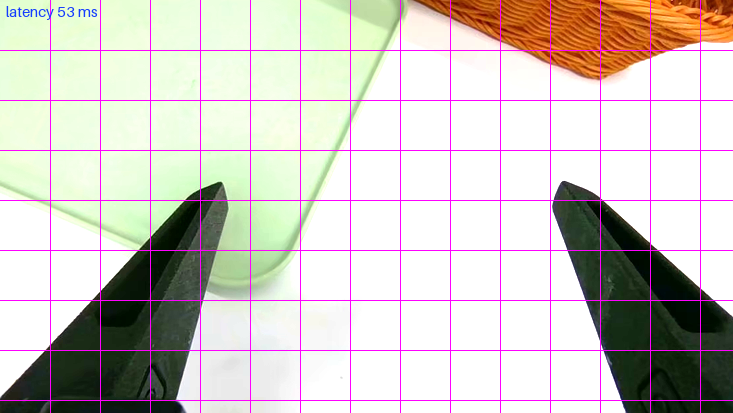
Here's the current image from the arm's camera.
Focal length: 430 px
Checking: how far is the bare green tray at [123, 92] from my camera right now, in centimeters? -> Somewhere near 26.3 cm.
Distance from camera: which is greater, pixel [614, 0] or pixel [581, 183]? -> Looks like pixel [581, 183].
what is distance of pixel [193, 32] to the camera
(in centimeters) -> It's roughly 29.3 cm from the lens.
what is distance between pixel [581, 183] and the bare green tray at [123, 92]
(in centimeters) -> Looks like 31.1 cm.
